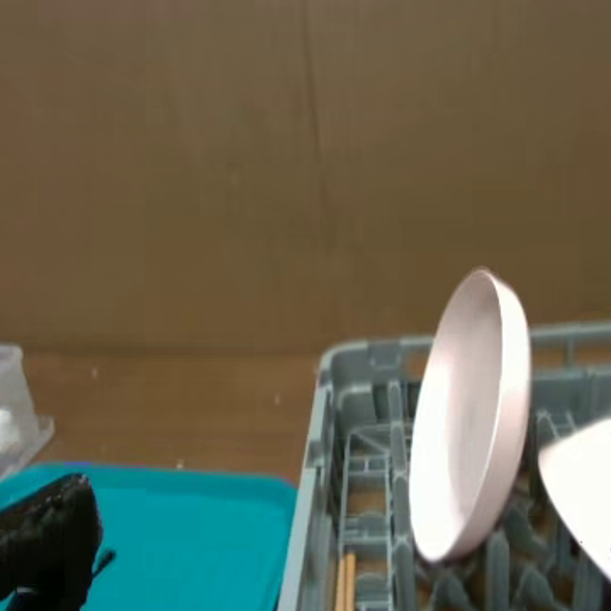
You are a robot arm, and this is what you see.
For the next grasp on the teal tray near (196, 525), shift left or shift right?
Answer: That's left.
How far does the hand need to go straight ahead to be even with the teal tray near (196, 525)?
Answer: Approx. 262 mm.
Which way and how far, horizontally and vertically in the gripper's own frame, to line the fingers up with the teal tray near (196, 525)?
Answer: It's 135 mm left and 283 mm down in the gripper's frame.
